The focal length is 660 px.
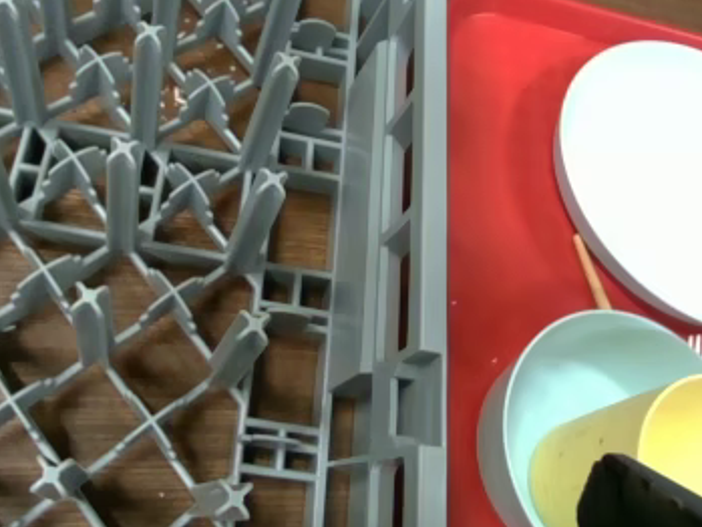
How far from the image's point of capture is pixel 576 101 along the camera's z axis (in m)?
0.391

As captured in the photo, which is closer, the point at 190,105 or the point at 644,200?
the point at 190,105

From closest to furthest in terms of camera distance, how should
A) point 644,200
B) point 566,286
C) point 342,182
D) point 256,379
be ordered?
point 256,379 → point 342,182 → point 566,286 → point 644,200

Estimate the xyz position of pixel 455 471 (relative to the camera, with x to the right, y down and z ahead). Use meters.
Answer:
(0.046, 0.095, 0.305)

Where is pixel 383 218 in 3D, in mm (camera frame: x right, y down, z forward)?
(12, -18, 268)

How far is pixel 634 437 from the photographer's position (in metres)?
0.236

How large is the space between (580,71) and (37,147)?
1.069 ft

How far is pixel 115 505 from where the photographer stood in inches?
9.97

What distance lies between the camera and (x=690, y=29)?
478mm

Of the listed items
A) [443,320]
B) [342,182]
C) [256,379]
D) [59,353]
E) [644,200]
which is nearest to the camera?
[443,320]

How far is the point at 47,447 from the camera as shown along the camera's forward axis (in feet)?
0.785

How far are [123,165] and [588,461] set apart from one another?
19.8 cm

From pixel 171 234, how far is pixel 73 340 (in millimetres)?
65

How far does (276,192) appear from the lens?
226mm

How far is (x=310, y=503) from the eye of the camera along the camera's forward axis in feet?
0.895

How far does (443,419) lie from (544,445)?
4.65 inches

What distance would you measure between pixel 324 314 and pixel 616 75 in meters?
0.247

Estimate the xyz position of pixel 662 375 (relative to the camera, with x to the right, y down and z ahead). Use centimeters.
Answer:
(14.3, 5.2, 32.1)

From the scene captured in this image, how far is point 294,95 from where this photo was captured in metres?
0.345

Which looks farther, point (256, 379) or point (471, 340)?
point (471, 340)

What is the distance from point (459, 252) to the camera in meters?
0.348

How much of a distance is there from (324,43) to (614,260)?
0.623 ft

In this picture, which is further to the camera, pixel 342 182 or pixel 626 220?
pixel 626 220
